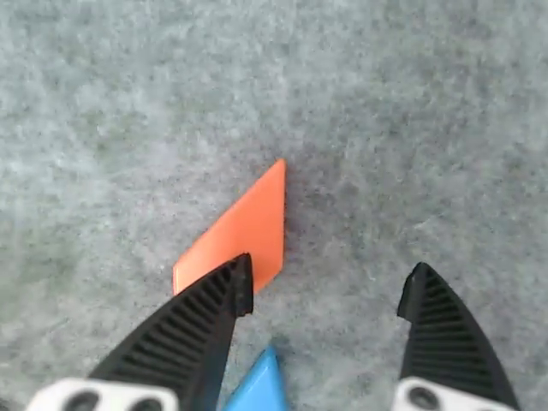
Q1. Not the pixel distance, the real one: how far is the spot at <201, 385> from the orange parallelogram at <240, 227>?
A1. 0.052 m

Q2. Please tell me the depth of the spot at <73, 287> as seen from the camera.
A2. 0.131 m

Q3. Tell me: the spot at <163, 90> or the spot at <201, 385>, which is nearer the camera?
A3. the spot at <201, 385>

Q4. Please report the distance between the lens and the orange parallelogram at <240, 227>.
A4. 0.122 m

